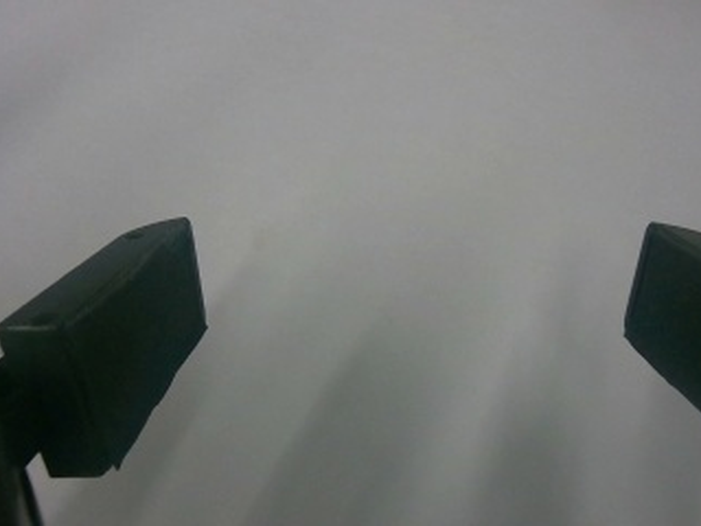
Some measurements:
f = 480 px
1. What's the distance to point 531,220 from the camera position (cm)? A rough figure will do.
About 15 centimetres.
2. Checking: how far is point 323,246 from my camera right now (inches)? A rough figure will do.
6 inches, roughly.
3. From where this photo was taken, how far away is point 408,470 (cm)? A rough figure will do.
12 centimetres from the camera.
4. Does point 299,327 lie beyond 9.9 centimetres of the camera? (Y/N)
Y
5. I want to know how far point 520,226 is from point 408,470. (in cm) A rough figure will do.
About 8 centimetres, straight-line.
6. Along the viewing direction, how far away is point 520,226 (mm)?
Looks like 149 millimetres.
